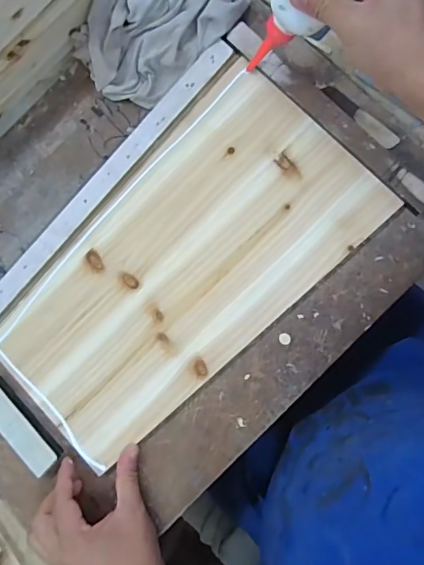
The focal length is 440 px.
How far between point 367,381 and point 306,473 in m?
0.127

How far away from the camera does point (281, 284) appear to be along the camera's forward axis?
1.532 ft

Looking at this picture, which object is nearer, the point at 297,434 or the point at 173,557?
the point at 297,434

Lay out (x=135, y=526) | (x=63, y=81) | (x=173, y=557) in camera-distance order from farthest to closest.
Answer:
(x=173, y=557) > (x=63, y=81) > (x=135, y=526)

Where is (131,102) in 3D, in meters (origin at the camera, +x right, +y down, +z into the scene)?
(-0.093, -0.209, 0.510)

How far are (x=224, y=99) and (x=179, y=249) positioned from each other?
0.172 meters

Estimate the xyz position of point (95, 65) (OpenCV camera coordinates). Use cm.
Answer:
(-12.8, -24.2, 49.0)

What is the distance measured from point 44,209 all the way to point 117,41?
20.3cm

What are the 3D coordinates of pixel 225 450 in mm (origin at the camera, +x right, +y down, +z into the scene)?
(15, 175, 477)

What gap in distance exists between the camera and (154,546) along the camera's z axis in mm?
459

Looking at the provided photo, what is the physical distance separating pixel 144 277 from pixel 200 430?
0.174 meters

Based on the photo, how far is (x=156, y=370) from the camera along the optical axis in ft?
1.578

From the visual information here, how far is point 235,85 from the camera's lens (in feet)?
1.564

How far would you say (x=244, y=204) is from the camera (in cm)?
47.2

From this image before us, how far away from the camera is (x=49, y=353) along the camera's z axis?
1.650ft

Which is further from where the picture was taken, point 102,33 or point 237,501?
point 237,501

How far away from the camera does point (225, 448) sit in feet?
1.564

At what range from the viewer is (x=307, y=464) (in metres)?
0.431

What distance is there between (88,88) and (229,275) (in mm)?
276

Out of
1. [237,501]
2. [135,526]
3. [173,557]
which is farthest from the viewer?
[173,557]

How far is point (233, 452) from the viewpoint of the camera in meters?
0.475

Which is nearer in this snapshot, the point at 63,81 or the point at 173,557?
the point at 63,81

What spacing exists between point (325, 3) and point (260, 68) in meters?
0.121
